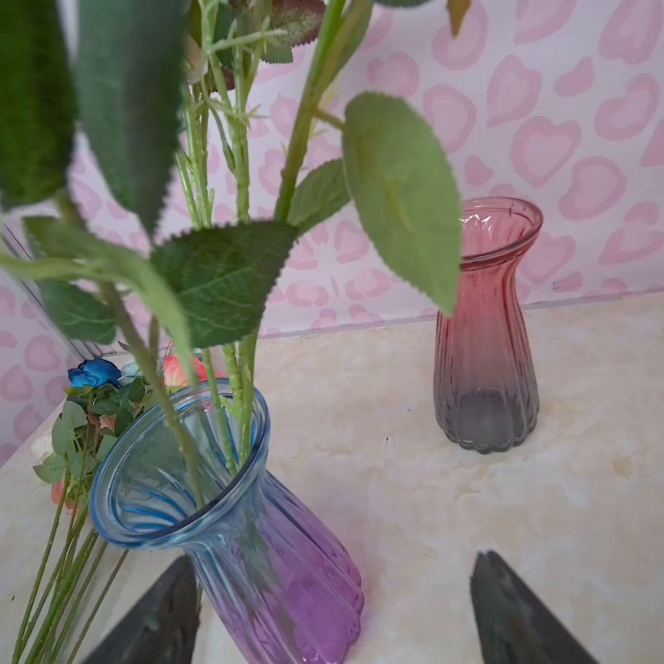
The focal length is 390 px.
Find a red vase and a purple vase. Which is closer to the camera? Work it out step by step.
Red vase: pixel (486, 392), depth ≈ 36.3 cm
Purple vase: pixel (275, 570), depth ≈ 23.9 cm
Compare the depths: 23.9 < 36.3
Answer: purple vase
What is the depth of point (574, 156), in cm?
46.3
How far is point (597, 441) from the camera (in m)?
0.379
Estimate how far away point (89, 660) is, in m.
0.064
